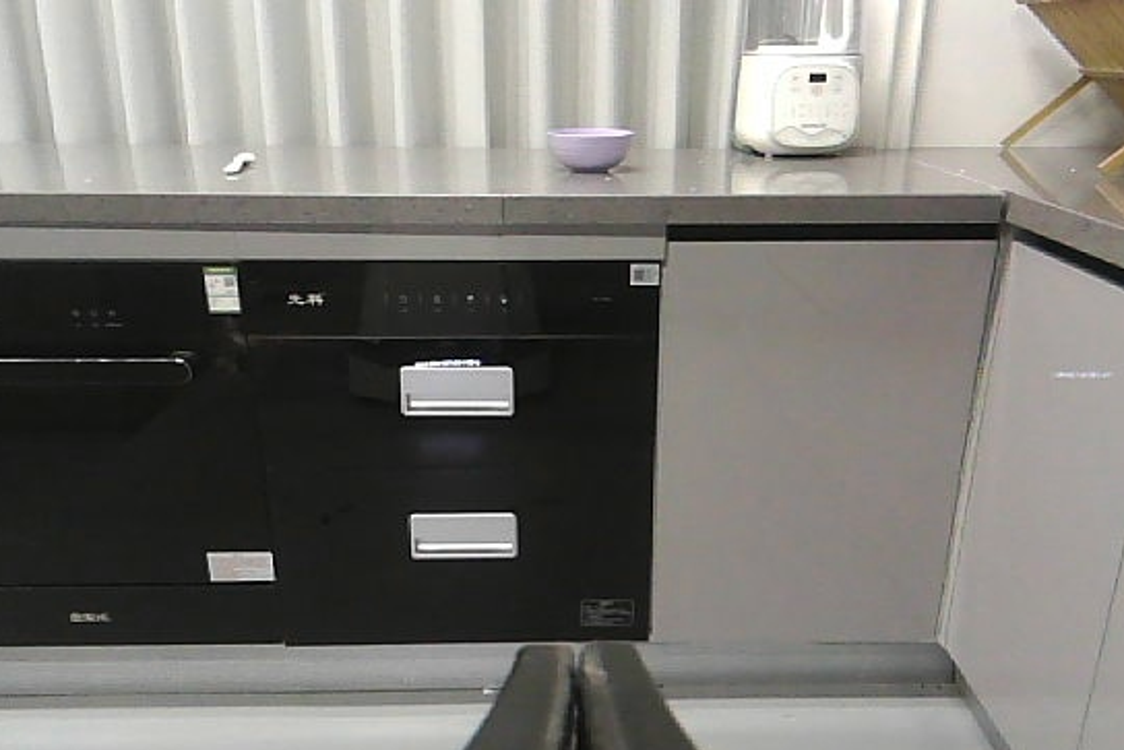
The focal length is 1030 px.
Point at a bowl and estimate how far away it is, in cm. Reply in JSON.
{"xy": [587, 149], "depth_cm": 154.2}
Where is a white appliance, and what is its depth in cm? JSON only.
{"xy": [798, 77], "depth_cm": 170.3}
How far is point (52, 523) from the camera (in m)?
1.542
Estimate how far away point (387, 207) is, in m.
1.368
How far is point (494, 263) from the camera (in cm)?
140.9
